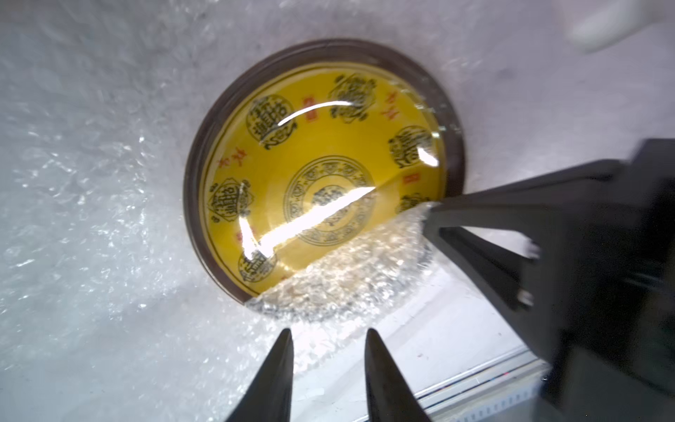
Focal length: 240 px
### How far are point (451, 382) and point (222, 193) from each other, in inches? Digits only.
12.3

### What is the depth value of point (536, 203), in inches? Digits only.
3.4

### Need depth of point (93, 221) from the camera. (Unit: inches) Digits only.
5.1

